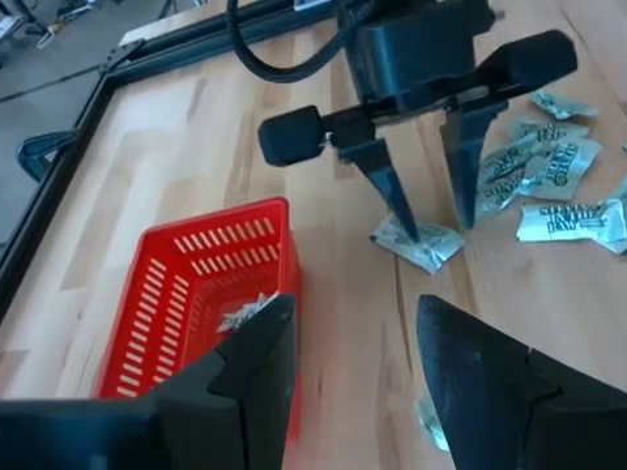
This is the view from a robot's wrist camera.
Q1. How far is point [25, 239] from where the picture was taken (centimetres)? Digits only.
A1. 43.0

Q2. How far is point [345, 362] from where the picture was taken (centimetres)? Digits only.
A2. 25.8

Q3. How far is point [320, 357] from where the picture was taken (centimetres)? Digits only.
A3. 26.5

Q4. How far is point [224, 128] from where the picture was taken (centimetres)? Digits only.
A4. 45.3

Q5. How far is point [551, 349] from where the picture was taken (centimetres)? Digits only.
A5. 22.4

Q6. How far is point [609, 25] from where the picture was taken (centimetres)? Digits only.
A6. 35.4

